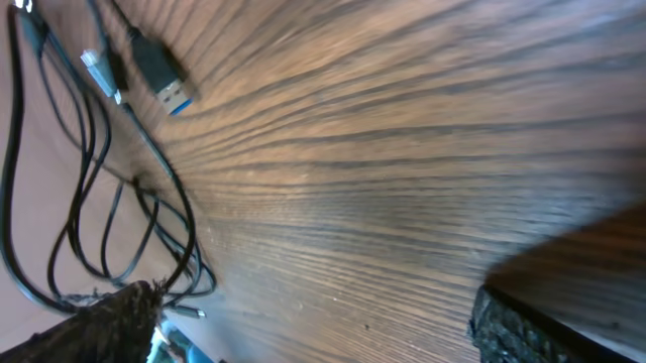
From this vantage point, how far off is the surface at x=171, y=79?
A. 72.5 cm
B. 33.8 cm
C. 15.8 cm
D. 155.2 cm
C
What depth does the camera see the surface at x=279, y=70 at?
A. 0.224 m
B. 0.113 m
B
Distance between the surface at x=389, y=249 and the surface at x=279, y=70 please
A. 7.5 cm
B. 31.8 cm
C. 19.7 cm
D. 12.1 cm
A
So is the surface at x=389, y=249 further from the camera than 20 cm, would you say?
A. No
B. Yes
A
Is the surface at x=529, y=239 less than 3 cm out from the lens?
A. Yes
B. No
B
